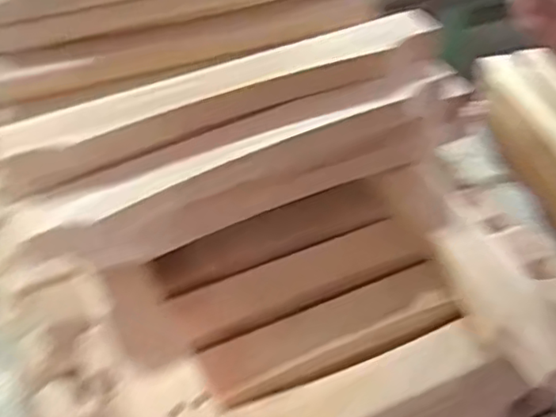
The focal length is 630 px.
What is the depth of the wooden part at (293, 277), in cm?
68.6
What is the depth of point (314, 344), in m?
0.633
